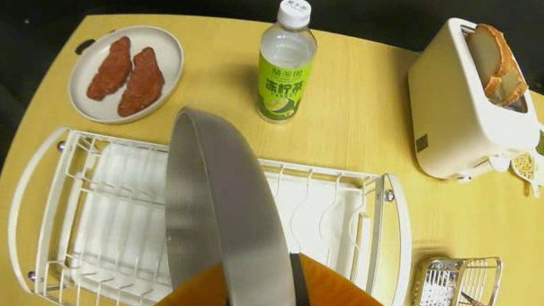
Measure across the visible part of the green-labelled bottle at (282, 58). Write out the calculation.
Physical size ≈ 5.6 cm
Edge pixels: (259, 57), (313, 61)
Size in pixels = sqrt((313 - 259)^2 + (61 - 57)^2) = 54 px
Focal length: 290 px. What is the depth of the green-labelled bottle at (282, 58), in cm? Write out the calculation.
Depth = focal length * physical size / size in pixels = 290 * 5.6 / 54 = 30.1 cm
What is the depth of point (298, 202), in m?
0.366
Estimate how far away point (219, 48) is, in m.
0.469
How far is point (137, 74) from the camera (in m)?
0.417
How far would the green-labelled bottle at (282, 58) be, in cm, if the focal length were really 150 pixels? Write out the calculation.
Depth = focal length * physical size / size in pixels = 150 * 5.6 / 54 = 15.6 cm
